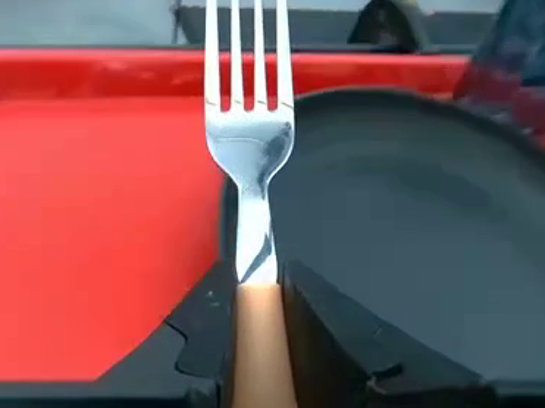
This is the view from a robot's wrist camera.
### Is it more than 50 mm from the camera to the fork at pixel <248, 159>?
Yes

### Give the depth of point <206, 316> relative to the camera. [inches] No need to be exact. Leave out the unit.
3

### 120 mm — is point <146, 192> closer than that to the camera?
No

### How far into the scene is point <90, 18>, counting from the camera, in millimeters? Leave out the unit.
2041

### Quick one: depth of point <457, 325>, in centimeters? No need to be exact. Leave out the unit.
23

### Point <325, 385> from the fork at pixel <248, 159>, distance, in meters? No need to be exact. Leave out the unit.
0.06

